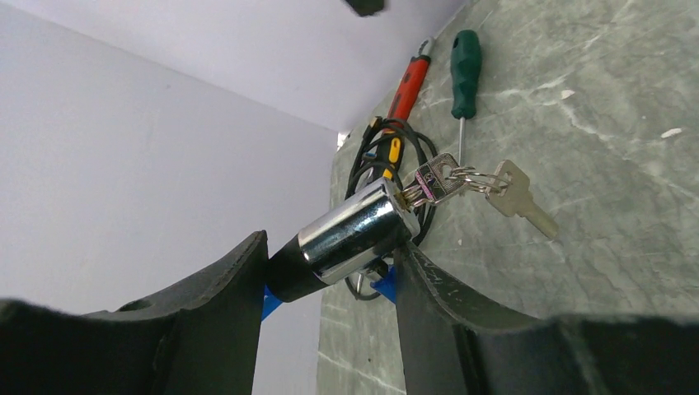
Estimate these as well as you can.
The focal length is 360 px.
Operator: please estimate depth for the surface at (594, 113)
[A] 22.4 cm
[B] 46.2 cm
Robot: [A] 22.4 cm
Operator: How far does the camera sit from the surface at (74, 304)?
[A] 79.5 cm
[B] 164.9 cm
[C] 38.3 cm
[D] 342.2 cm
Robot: [C] 38.3 cm
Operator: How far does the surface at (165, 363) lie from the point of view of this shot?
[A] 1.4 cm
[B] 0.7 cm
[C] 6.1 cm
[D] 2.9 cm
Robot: [C] 6.1 cm
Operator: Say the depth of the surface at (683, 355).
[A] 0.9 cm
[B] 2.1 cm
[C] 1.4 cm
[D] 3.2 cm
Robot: [D] 3.2 cm
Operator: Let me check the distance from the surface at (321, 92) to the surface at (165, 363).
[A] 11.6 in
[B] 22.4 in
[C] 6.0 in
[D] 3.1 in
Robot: [B] 22.4 in
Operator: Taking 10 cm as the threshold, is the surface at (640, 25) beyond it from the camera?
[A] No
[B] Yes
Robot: [B] Yes
